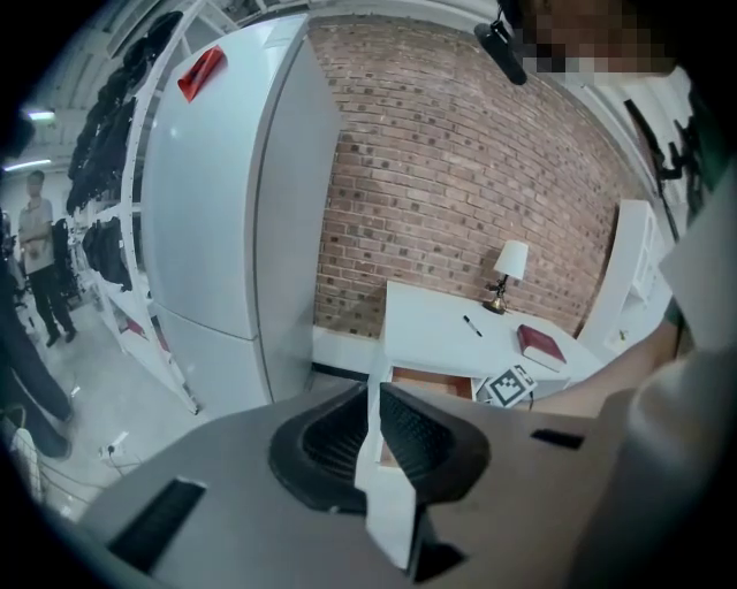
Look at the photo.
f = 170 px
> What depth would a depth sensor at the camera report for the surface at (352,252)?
~90.4 cm.
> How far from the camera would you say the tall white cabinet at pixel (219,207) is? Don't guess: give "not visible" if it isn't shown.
~26.8 cm.
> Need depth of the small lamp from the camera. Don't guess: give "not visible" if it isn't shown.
~71.7 cm.
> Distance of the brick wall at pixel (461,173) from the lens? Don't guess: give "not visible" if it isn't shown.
~71.1 cm.
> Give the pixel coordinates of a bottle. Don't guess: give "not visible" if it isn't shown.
not visible
